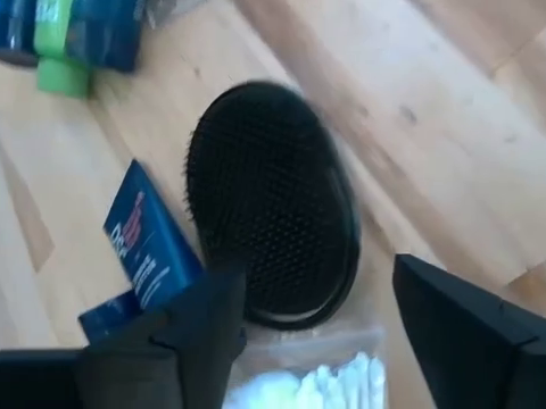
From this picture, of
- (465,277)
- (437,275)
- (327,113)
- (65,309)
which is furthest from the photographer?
(65,309)

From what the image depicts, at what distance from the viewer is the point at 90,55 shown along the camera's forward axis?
0.168 meters

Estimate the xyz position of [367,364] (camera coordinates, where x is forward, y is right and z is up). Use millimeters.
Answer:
(122, 32, -53)

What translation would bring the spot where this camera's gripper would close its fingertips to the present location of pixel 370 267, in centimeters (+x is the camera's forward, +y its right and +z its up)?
(1.5, 1.7, -0.3)

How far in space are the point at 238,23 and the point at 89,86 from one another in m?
0.102

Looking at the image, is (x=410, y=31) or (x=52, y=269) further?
(x=52, y=269)

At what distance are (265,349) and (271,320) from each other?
15mm

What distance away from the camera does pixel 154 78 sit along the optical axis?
0.586ft

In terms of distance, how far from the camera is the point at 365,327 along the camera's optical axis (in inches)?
4.94

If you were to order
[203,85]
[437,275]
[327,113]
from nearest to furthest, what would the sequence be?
1. [437,275]
2. [327,113]
3. [203,85]

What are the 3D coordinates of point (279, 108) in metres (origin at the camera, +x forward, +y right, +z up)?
(0.137, 0.002, 0.036)

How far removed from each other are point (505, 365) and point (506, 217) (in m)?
0.056

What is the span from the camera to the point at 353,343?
12.8 cm

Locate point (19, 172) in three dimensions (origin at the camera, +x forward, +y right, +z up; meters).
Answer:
(0.254, -0.169, 0.022)

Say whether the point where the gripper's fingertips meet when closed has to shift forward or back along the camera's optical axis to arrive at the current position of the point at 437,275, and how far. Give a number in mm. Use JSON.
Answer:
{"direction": "back", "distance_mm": 21}

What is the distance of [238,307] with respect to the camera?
0.314ft

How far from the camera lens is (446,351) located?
0.077 meters

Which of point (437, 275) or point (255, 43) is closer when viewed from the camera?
point (437, 275)

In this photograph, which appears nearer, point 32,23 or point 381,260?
point 381,260

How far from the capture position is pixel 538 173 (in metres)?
0.097

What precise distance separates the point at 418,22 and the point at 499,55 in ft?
0.087

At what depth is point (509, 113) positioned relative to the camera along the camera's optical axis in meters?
0.100

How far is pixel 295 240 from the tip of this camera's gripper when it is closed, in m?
0.027

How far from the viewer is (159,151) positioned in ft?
0.587

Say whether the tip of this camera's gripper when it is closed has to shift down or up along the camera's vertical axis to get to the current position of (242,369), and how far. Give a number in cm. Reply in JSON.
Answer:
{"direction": "down", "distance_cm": 5.1}

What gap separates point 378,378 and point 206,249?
84 mm

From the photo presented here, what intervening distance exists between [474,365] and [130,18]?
18.1cm
